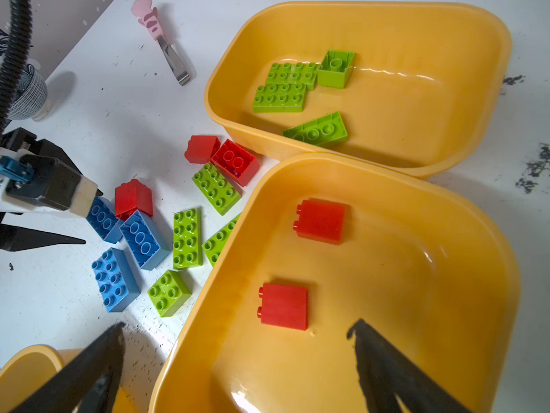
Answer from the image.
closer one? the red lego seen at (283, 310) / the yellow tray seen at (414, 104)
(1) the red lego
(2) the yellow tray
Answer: 1
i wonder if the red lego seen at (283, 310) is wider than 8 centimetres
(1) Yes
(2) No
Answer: 2
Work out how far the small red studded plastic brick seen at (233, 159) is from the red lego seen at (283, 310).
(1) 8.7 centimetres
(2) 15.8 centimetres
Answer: 2
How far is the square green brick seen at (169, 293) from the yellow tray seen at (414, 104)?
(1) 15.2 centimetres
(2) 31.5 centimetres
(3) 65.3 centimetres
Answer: 2
